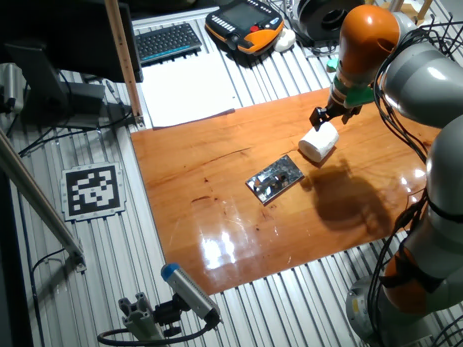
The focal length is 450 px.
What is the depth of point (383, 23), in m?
0.943
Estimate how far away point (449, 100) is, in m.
0.813
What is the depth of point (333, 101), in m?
1.202
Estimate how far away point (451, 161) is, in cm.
71.2
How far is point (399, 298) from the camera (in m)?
0.954
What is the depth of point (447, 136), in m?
0.725
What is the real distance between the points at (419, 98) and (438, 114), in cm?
4.6
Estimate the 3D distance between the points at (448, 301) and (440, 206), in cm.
27.0
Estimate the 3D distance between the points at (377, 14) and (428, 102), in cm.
24.5
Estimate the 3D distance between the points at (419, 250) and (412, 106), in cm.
28.7
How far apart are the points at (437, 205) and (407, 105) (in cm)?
19.4
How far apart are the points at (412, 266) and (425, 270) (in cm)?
2.8
